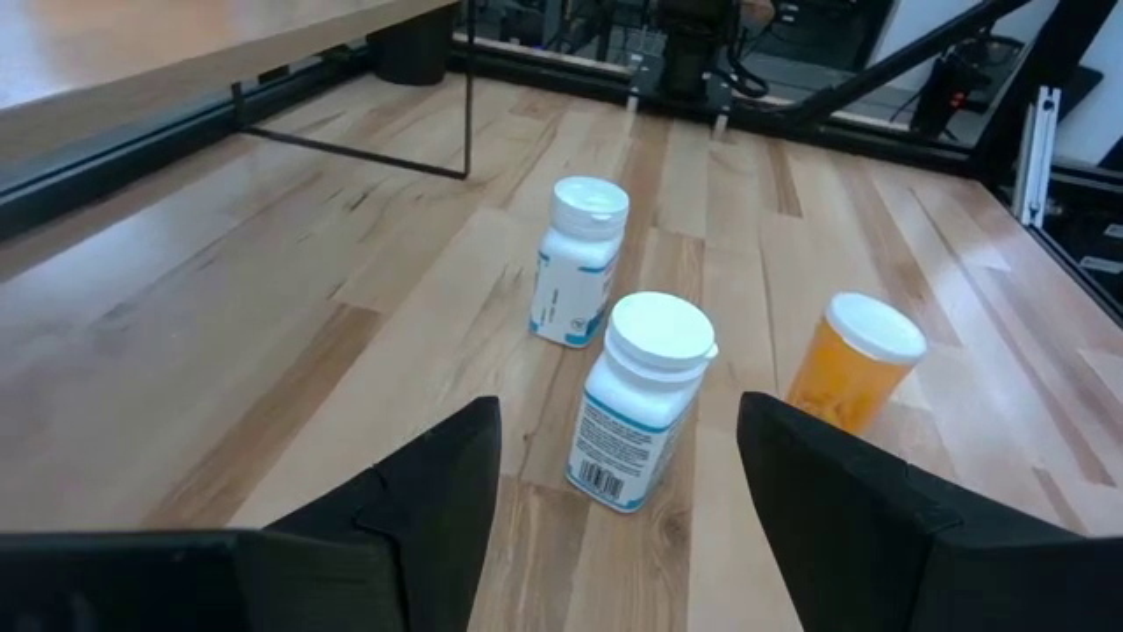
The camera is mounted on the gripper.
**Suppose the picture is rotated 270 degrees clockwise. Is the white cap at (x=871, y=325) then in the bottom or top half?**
top

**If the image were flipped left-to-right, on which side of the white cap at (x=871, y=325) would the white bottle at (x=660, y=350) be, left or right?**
right

